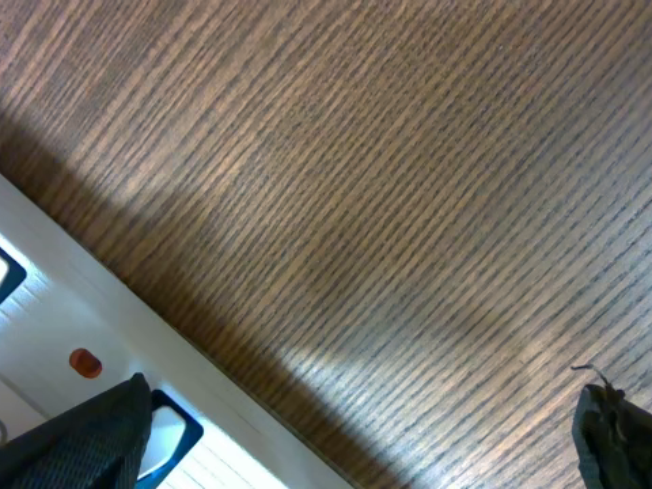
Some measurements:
Q1. Tell me the distance from the viewpoint to point 474,82. Measure in metres. Reply in plain English.
A1. Close to 0.098 metres.

Q2. What's the camera depth reading for point 432,332? Measure in metres. Reply in plain English.
A2. Roughly 0.110 metres.

Q3. How far is point 167,97 from where the picture was taken? Measure in metres. Reply in plain English.
A3. Approximately 0.114 metres.

Q4. please estimate depth for point 80,414
Measure in metres. Reply in plain English.
A4. 0.078 metres from the camera.

Q5. What's the length of the vector from point 167,97 to point 474,82? Measure in metres. Reply in plain English.
A5. roughly 0.075 metres

